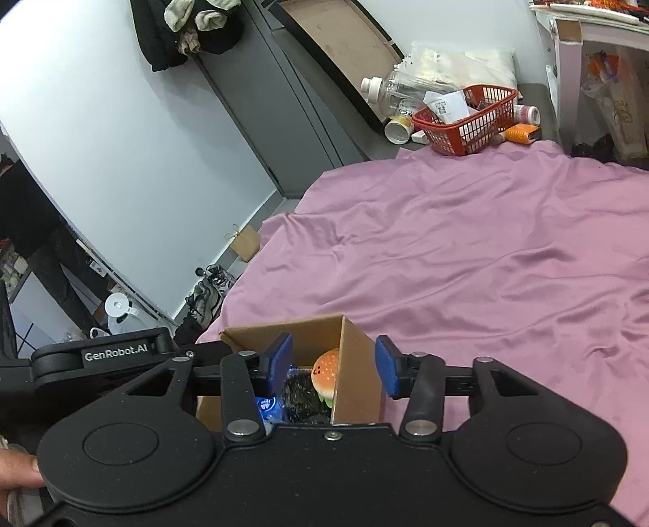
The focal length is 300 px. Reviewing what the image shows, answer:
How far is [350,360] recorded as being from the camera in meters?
0.229

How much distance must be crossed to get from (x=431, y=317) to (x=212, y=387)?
0.259 m

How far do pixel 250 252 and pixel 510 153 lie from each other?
48.14 inches

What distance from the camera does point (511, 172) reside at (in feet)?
1.218

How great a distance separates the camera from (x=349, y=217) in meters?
0.454

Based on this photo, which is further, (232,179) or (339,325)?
(232,179)

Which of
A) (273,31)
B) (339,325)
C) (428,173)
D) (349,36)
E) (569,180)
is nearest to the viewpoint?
(339,325)

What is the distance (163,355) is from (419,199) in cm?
38.7

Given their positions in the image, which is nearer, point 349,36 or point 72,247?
point 349,36

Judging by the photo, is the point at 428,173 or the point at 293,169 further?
the point at 293,169

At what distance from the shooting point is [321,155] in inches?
51.37

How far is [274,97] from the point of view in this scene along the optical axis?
114.5 centimetres

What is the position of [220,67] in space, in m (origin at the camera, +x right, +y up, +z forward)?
(-0.518, 0.919, 1.107)

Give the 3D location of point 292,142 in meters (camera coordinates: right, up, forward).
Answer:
(-0.189, 0.582, 1.322)

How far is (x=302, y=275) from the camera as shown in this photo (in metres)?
0.440

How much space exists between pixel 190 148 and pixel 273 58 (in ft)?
1.833

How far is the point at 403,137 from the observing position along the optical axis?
648 millimetres

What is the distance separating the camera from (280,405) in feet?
0.895

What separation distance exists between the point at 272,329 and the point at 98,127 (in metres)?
1.224

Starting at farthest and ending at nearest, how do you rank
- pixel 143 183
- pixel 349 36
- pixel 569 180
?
pixel 143 183 > pixel 349 36 > pixel 569 180

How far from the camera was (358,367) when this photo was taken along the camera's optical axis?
23.7 cm

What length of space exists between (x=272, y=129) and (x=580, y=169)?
50.87 inches

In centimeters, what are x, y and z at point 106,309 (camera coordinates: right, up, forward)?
(-98.6, -18.6, 104.4)
